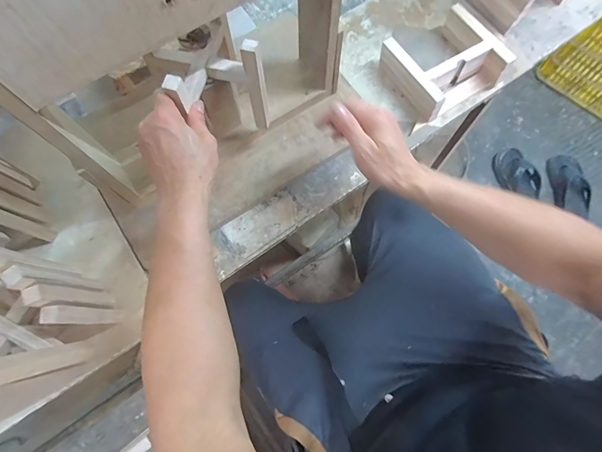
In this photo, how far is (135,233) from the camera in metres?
0.55

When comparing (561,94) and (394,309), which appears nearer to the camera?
(394,309)

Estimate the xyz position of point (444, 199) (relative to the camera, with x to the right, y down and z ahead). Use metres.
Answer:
(0.170, -0.031, 0.410)

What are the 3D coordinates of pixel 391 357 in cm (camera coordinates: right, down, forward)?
(14.0, 20.3, 53.3)

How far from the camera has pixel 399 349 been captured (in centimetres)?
53.6

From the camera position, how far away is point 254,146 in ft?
1.94

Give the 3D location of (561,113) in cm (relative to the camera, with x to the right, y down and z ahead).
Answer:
(101.6, -44.0, 135.0)

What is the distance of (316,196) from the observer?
583 millimetres

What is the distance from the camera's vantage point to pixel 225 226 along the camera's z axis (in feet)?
1.86

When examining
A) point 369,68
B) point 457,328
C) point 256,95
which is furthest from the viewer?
point 369,68

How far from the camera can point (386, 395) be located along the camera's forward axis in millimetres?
491

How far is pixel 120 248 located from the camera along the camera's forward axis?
540 mm

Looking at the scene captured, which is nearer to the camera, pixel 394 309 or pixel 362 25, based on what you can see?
pixel 394 309

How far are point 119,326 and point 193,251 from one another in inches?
9.83

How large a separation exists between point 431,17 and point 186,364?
0.74 metres

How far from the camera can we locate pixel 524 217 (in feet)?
1.29

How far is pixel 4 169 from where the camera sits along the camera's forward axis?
0.46 m

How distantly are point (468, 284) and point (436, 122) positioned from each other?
289 millimetres

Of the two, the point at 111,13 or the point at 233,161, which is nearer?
the point at 111,13

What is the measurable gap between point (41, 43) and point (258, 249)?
14.27 inches

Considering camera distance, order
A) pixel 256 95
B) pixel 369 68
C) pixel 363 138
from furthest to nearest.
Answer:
pixel 369 68 > pixel 256 95 > pixel 363 138

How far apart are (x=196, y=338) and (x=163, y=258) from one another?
3.44 inches

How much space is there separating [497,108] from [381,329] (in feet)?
4.19
